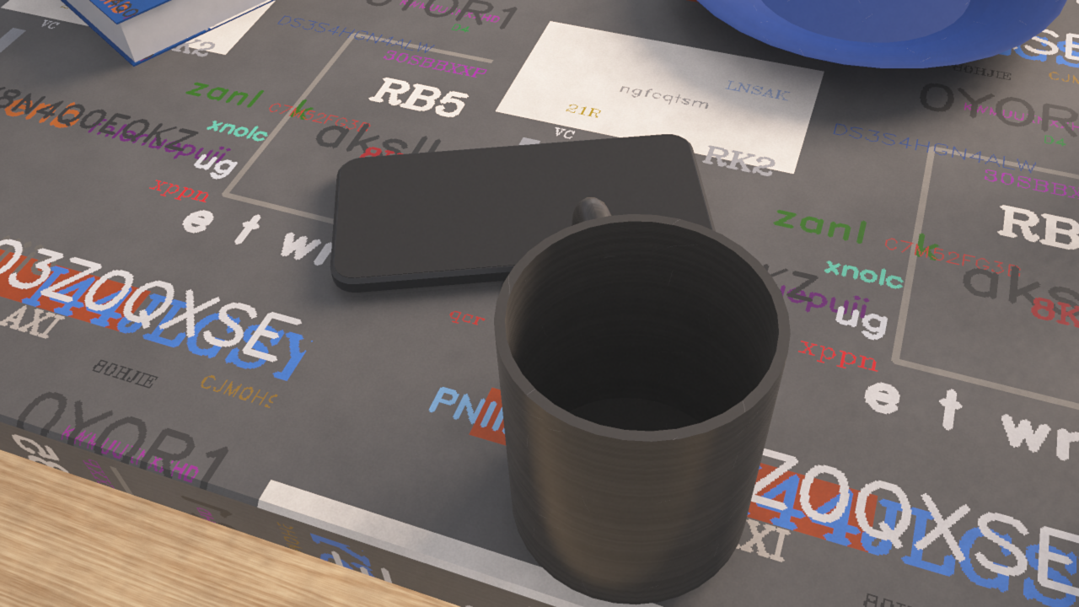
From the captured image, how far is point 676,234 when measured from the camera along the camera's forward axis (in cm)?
30.1

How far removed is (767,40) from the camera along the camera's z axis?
0.48 metres

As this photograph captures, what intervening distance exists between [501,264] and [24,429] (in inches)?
7.35

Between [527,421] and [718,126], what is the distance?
0.806ft

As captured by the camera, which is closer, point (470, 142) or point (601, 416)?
point (601, 416)

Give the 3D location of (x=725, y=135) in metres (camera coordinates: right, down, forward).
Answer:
(0.085, -0.077, 0.466)

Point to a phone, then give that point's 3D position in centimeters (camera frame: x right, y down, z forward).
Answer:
(495,205), at (-1.9, -4.1, 42.9)

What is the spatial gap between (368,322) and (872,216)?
0.21m

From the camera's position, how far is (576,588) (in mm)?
322

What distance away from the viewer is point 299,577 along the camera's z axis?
48.77 inches

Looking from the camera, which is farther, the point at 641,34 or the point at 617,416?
the point at 641,34

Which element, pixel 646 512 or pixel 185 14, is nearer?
pixel 646 512

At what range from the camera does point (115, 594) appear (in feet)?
4.04

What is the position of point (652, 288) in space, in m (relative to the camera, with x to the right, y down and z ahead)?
(0.035, -0.005, 0.321)

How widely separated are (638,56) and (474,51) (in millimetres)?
83

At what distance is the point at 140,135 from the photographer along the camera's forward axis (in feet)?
1.57

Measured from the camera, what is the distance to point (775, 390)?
26.8 cm

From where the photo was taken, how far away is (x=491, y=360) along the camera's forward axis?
0.39 m
